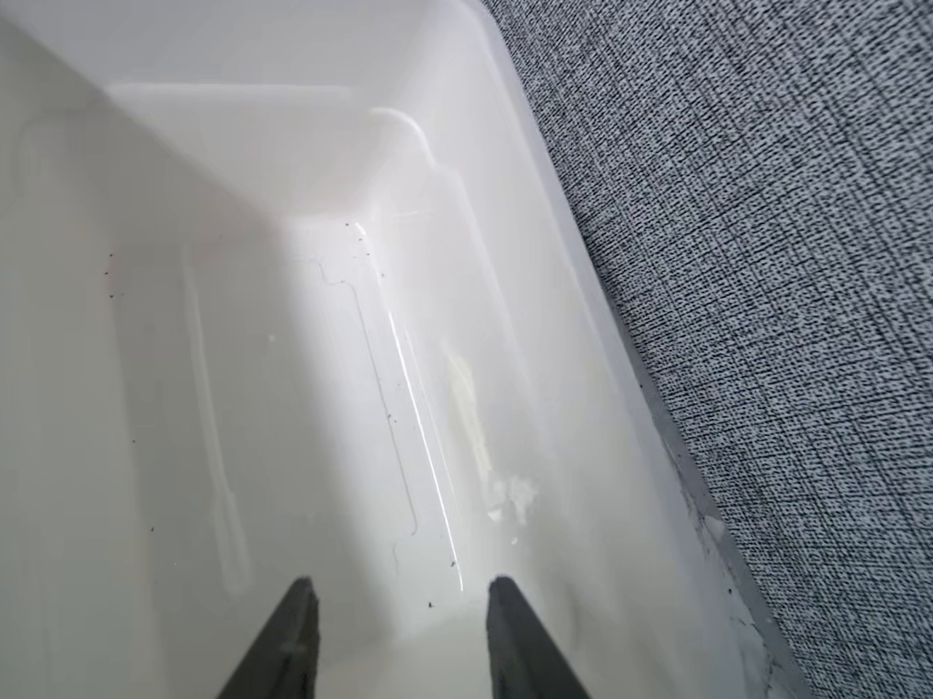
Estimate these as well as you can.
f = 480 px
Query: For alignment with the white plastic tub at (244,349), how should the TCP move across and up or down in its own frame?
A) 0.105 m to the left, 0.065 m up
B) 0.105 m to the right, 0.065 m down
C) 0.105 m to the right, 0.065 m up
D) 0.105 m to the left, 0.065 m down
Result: D
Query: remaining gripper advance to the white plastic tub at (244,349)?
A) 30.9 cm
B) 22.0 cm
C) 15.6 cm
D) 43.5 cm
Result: B
